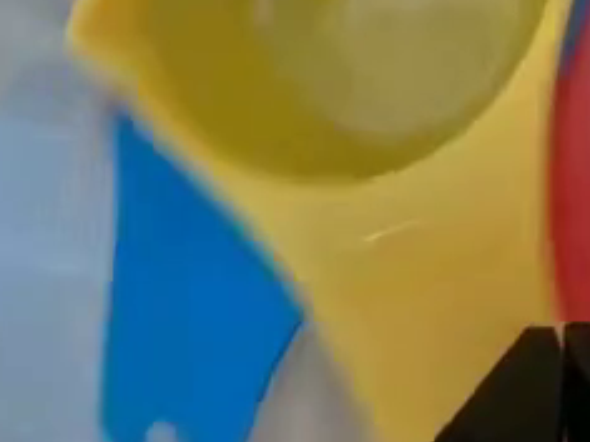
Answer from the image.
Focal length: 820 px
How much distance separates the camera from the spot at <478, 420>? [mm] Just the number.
73
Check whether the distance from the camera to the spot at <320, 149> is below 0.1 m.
no
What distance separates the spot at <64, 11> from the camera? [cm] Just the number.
22.1
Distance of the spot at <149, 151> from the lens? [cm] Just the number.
20.7
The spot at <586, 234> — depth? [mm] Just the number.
155
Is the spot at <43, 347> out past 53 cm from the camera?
no
